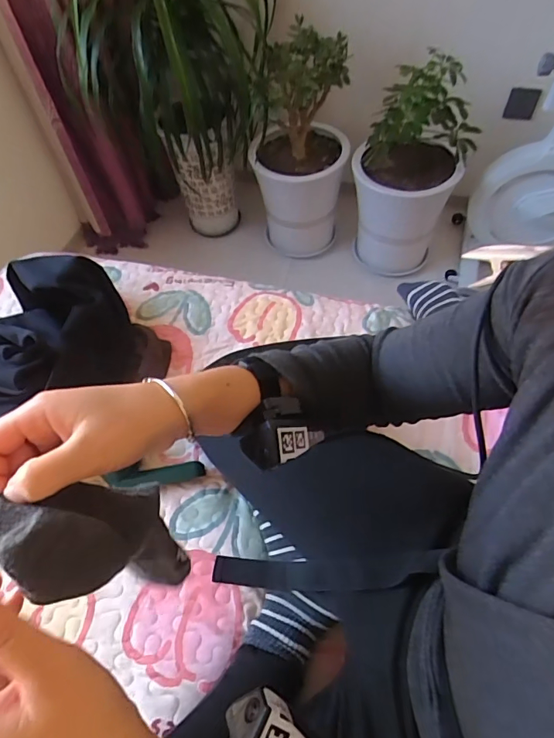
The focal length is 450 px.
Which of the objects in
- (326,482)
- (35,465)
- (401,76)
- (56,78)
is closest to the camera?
(35,465)

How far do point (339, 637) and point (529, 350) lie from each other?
451 mm

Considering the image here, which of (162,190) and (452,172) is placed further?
(162,190)

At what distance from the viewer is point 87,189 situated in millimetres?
1561

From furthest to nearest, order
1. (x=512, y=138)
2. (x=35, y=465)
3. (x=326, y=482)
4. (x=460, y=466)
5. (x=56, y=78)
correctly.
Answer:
(x=512, y=138)
(x=56, y=78)
(x=460, y=466)
(x=326, y=482)
(x=35, y=465)

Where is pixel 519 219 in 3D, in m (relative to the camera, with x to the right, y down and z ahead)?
(0.767, -0.474, 1.437)

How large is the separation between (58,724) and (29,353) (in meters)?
0.512

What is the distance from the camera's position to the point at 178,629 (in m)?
0.557

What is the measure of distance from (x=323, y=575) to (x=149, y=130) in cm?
137.4

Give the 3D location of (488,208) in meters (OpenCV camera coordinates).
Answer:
(0.669, -0.508, 1.437)

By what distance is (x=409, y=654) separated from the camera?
0.410 metres

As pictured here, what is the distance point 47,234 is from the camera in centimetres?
165.2

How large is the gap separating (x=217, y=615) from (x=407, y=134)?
4.223 feet

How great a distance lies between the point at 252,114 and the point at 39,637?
4.549 feet

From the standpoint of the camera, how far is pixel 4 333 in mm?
651

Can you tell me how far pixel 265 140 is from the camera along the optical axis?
1.602 m

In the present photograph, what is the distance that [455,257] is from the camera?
1581 mm

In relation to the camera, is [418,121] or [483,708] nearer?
[483,708]

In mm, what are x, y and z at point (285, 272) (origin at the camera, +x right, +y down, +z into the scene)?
(31, -363, 1714)

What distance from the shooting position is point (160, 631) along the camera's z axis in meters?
0.557

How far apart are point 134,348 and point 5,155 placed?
1118 millimetres

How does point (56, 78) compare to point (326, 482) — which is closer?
point (326, 482)

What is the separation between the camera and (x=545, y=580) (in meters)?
0.231
